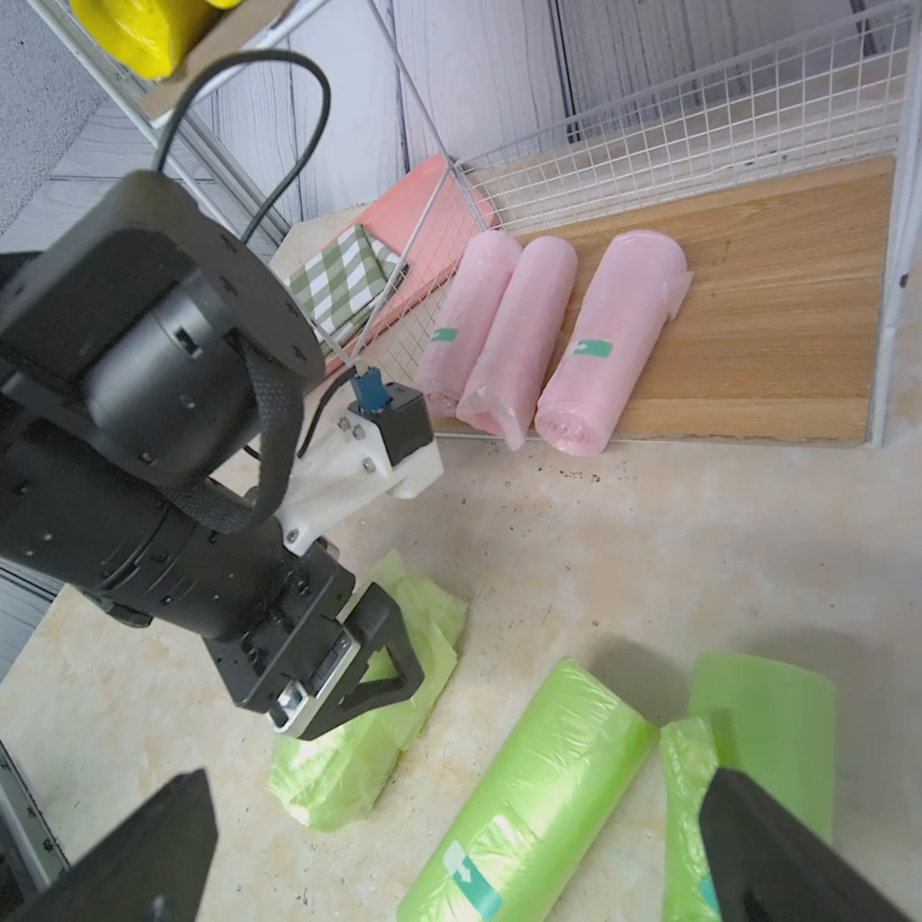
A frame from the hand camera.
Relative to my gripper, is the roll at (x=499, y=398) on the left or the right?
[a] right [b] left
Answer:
a
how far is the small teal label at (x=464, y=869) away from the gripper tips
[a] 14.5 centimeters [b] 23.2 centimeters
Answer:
a
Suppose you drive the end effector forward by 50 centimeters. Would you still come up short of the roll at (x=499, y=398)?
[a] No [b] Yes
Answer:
a
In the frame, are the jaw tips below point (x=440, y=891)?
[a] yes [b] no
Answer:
b
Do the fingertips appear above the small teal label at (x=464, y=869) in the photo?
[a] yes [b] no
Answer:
a
